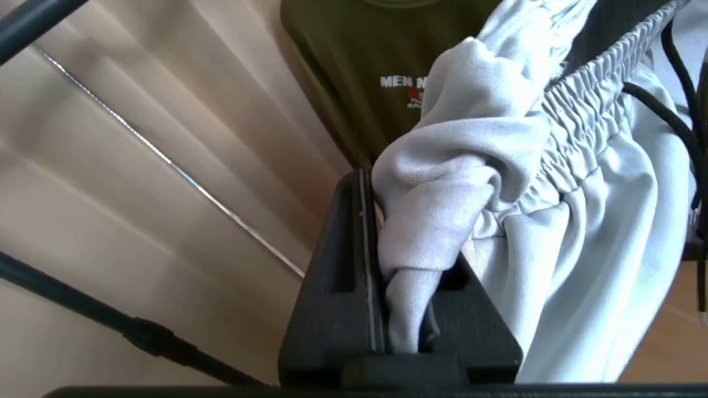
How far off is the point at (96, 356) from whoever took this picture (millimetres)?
The point at (96, 356) sits about 631 millimetres away.
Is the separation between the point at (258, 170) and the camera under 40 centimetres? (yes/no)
No.
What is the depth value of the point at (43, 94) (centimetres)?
Roughly 50.2 centimetres.
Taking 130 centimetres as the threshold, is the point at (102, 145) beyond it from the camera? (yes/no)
No.
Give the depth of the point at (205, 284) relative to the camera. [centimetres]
It's about 69.6 centimetres away.
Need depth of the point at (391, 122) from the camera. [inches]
Maybe 30.1 inches.
